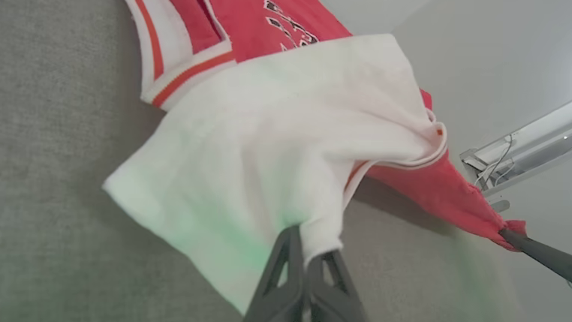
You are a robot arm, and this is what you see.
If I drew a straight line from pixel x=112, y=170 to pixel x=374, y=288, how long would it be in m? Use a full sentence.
The distance from pixel x=112, y=170 to pixel x=374, y=288 is 0.176 metres.
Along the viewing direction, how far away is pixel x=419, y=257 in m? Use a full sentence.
From the viewpoint of this photo, pixel x=419, y=257 is 0.309 metres away.
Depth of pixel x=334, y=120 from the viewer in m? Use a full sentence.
Looking through the camera, pixel x=334, y=120 is about 0.142 metres away.
